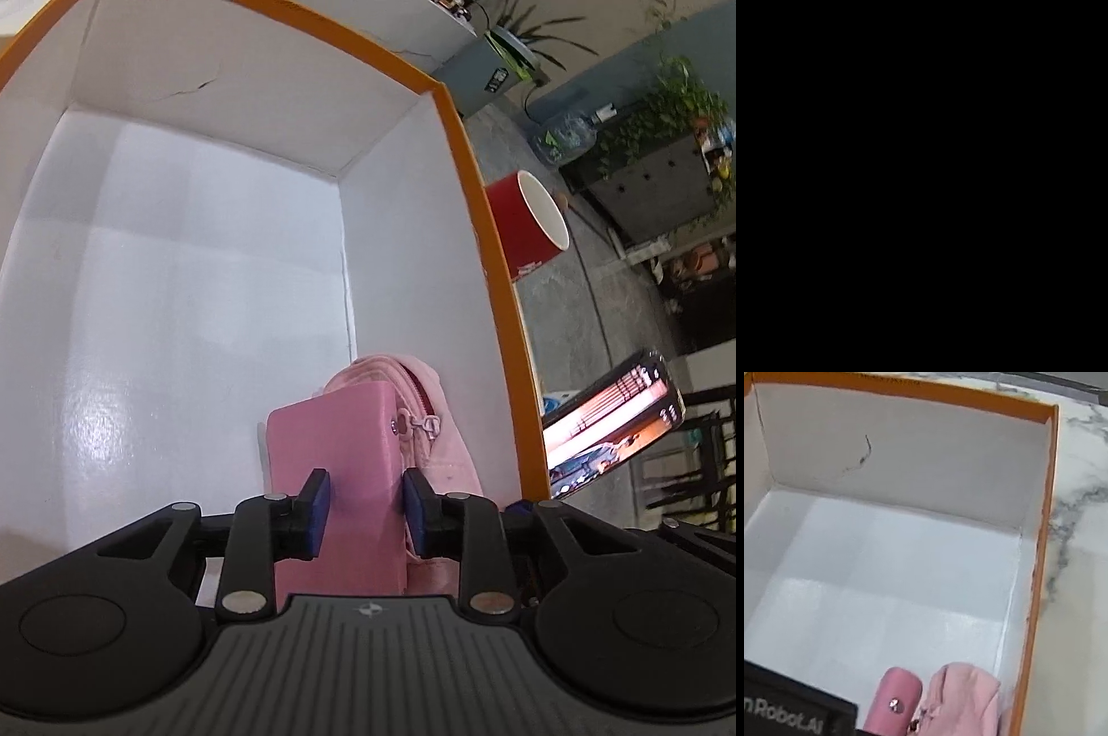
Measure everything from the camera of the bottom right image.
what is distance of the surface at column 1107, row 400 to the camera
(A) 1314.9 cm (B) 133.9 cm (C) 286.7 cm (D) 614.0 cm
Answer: B
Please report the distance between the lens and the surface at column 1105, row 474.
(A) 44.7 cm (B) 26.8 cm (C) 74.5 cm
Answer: A
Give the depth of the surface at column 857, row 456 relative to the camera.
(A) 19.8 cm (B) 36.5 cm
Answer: B
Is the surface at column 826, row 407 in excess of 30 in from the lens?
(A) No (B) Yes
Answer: A
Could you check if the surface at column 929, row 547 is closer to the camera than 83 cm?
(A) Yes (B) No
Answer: A
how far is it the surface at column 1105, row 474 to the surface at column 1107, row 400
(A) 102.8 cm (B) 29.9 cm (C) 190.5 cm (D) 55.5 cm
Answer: A
